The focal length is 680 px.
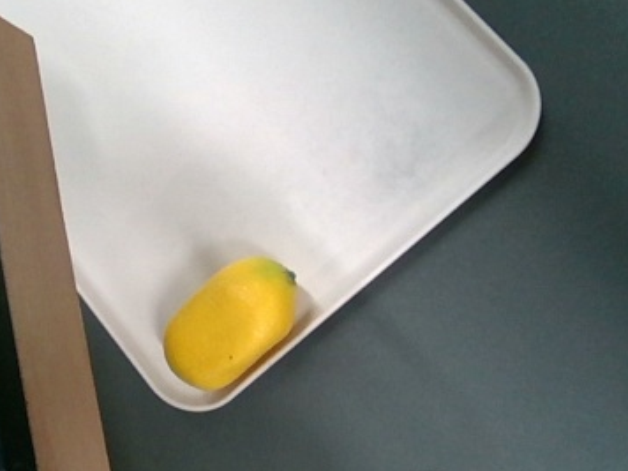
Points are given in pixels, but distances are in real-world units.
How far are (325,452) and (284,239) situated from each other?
0.122 m

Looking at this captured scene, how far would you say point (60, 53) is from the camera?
1.344ft

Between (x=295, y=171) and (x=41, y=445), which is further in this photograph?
(x=295, y=171)

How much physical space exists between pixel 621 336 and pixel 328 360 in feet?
0.491

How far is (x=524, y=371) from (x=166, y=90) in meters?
0.253

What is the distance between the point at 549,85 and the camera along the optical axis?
36.6cm

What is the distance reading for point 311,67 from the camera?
38.5 centimetres

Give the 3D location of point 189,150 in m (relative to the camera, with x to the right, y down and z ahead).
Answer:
(-0.073, -0.049, 0.394)

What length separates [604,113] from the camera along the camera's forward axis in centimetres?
36.1

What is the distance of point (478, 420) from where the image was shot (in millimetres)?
366

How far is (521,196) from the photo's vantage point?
1.202ft

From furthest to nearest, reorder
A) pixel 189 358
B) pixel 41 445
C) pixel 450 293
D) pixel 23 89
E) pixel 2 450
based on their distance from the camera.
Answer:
pixel 450 293 → pixel 189 358 → pixel 23 89 → pixel 41 445 → pixel 2 450

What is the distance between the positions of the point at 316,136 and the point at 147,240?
11.6cm

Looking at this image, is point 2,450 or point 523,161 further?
point 523,161

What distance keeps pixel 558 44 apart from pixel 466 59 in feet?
0.150

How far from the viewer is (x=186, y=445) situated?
39.2 cm

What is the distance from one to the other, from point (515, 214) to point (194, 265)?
17.8cm

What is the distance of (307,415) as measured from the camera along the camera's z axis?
381mm

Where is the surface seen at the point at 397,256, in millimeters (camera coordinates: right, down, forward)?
(43, 11, 367)

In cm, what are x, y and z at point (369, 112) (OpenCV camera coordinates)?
(2.9, -6.7, 37.9)

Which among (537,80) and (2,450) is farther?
(537,80)

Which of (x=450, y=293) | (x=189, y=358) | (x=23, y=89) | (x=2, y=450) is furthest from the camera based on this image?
(x=450, y=293)

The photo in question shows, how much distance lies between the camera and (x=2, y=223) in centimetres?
19.9
